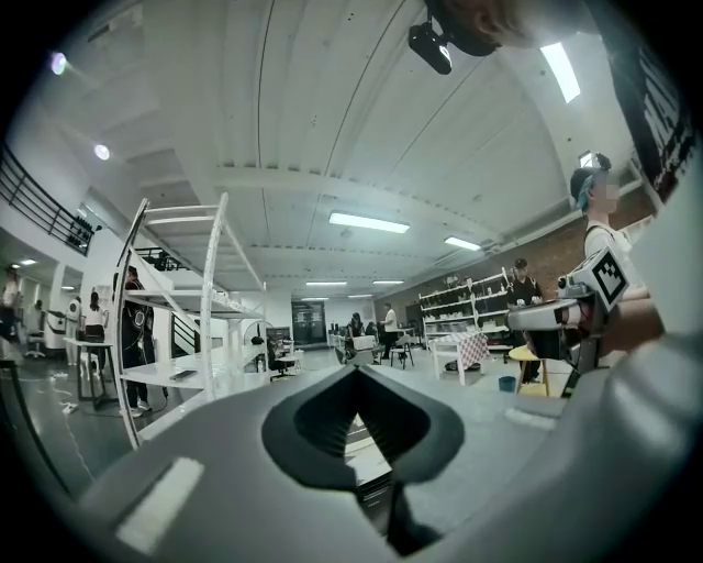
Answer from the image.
Q1. How far into the scene is the spot at (256, 263), counting from the camera? I need it in meters. Round it.
A1. Approx. 3.9 metres.

Q2. How far into the scene is the spot at (240, 196), counting from the camera? I need it in meters. Round it.
A2. Approx. 1.8 metres.

Q3. How far into the scene is the spot at (335, 208), counting from the camera? I need it in meters. Round it.
A3. Approx. 2.3 metres.

Q4. How far into the scene is the spot at (455, 329), counting from the camera? I need it in meters. Round it.
A4. Approx. 4.2 metres.

Q5. How far into the scene is the spot at (447, 247), counting from the camera? I need it in meters. Round it.
A5. Approx. 4.0 metres.

